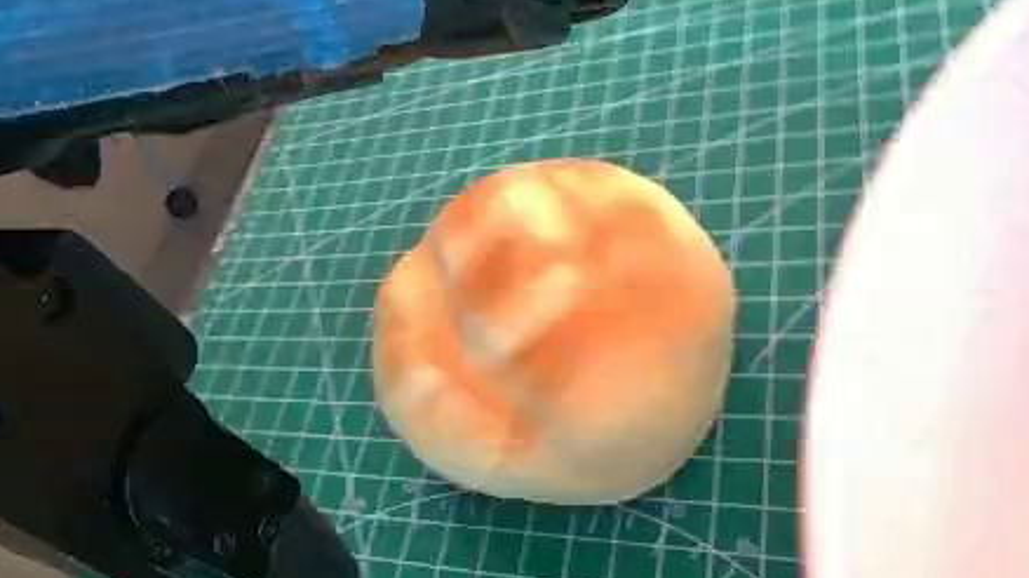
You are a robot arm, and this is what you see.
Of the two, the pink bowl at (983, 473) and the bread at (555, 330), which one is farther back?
bread

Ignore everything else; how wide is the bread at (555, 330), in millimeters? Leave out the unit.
72

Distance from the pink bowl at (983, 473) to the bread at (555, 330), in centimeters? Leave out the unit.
8.1

